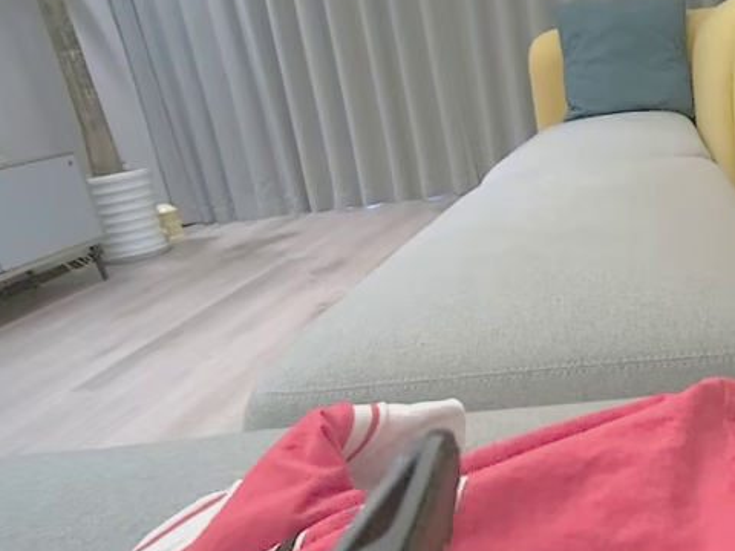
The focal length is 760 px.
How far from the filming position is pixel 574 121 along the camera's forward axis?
258.9 centimetres

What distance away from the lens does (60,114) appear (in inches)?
151.51

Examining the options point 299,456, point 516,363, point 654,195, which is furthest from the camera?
point 654,195

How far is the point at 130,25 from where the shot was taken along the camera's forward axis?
4251mm

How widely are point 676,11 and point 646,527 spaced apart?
271.6 cm

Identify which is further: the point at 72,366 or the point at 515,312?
the point at 72,366

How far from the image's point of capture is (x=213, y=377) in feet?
6.345

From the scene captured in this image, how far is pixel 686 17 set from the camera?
2.608 meters

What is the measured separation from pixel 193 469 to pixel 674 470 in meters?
0.310

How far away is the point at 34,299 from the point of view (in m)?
3.332

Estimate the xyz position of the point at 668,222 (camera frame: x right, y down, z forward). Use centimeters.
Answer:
(38.1, -7.7, 94.4)

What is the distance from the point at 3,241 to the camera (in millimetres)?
3002

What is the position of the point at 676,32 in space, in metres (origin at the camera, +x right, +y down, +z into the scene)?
(1.053, -0.863, 2.594)

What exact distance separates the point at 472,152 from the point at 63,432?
8.452 feet

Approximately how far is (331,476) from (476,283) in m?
0.523

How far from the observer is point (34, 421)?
190.9 cm

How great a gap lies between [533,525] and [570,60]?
2.669 m

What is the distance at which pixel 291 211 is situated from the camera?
429.7 cm

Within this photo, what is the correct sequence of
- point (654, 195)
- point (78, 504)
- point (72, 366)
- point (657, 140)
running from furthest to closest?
point (72, 366) > point (657, 140) > point (654, 195) > point (78, 504)

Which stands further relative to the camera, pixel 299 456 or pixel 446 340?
pixel 446 340

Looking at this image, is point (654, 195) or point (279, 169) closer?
point (654, 195)

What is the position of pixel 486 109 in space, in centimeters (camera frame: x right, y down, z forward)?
(57.4, -80.8, 382.0)

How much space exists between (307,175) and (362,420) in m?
3.893
